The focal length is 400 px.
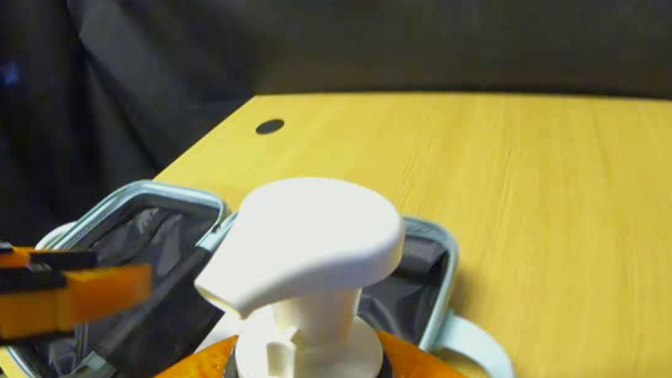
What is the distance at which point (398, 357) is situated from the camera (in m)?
0.122

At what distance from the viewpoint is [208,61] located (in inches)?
30.57

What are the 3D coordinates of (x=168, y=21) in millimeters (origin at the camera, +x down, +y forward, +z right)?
(-413, 723, -362)

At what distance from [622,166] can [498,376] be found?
36.3cm

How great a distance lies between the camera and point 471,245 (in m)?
0.395

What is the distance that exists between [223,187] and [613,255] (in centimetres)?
55.2

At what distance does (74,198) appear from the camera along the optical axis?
776 millimetres

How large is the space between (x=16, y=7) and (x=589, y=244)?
102.9 centimetres

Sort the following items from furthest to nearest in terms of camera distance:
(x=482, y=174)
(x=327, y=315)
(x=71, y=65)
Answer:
(x=71, y=65) > (x=482, y=174) > (x=327, y=315)

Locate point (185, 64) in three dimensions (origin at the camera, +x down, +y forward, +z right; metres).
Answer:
(-0.321, 0.801, -0.340)

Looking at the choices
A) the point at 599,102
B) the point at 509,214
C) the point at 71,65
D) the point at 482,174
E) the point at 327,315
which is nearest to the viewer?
the point at 327,315

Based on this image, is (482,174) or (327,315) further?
(482,174)

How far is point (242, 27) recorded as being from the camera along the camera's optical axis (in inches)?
27.10

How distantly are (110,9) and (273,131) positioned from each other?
0.540 metres

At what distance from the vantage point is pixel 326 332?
0.100 meters

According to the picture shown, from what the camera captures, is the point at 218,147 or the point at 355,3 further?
the point at 218,147

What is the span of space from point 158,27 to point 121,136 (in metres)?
0.322

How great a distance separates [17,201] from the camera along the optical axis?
29.07 inches

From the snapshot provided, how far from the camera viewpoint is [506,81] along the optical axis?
0.610 metres

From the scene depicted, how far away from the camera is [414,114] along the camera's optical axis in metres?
0.636

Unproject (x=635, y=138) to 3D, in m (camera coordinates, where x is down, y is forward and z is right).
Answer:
(-0.075, 0.453, 0.451)

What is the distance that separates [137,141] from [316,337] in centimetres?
97.7
